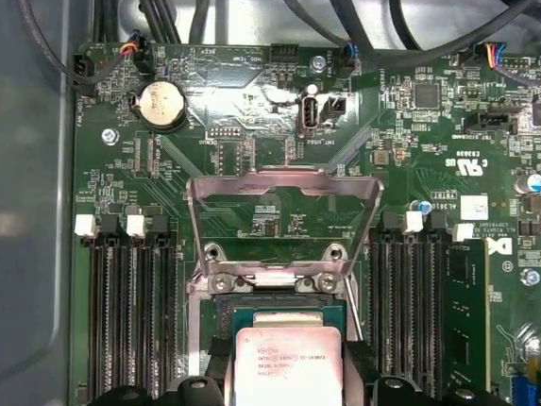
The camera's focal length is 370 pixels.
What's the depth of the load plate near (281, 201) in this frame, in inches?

About 6.8 inches

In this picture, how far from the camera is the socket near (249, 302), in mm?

About 155 millimetres

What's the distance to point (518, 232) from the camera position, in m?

About 0.177 metres

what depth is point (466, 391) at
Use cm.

About 10.1 centimetres

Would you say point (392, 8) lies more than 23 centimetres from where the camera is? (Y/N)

N

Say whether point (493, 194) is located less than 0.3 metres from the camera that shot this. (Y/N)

Y

